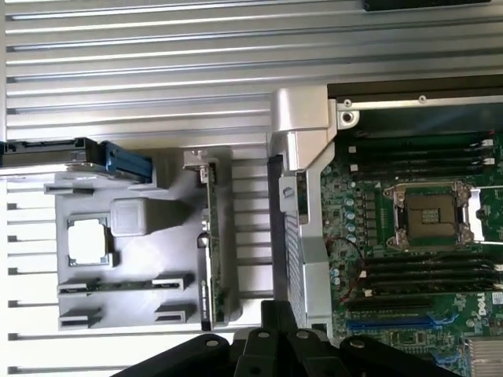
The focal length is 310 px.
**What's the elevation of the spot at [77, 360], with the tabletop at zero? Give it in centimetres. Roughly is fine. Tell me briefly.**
Its height is 0 cm.

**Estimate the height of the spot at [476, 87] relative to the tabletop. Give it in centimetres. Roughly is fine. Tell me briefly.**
It's 17 cm up.

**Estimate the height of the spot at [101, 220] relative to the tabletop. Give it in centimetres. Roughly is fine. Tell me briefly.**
It's 2 cm up.

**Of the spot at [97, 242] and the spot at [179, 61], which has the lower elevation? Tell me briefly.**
The spot at [179, 61] is lower.

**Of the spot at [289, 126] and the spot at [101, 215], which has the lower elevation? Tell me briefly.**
The spot at [101, 215] is lower.

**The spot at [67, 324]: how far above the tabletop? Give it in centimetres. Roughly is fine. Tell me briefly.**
It's 4 cm up.

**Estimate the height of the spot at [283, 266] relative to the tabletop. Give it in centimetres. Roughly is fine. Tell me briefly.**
It's 2 cm up.

